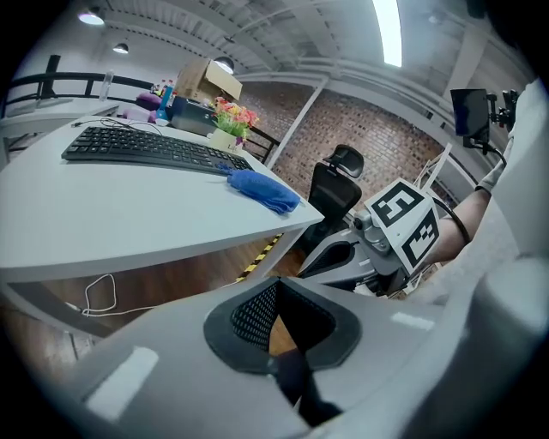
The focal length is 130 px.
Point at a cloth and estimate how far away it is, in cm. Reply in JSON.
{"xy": [262, 189], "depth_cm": 26.6}
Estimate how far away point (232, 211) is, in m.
0.20
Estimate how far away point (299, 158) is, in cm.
221.8
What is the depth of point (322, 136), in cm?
193.6
